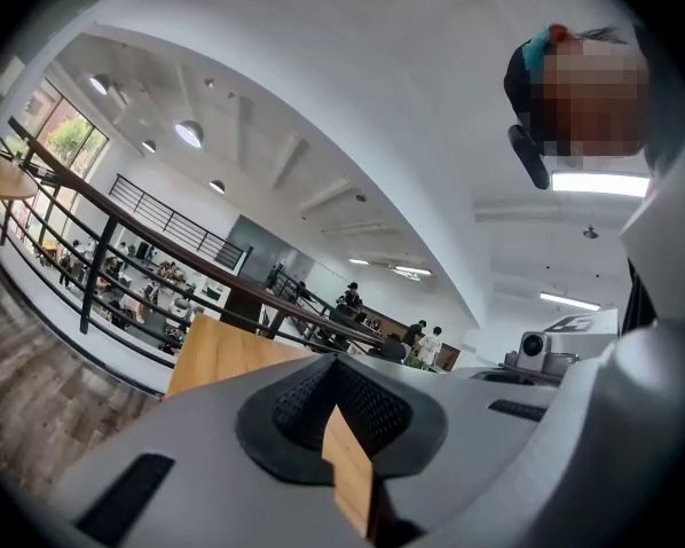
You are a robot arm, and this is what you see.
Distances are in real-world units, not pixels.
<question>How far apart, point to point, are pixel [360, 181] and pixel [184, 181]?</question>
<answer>Approx. 6.54 m.</answer>
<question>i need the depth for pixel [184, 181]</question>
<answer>Approx. 4.13 m.</answer>
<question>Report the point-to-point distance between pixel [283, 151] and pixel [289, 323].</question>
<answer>Approx. 4.11 m.</answer>
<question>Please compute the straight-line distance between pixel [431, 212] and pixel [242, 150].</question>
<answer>Approx. 5.15 m.</answer>
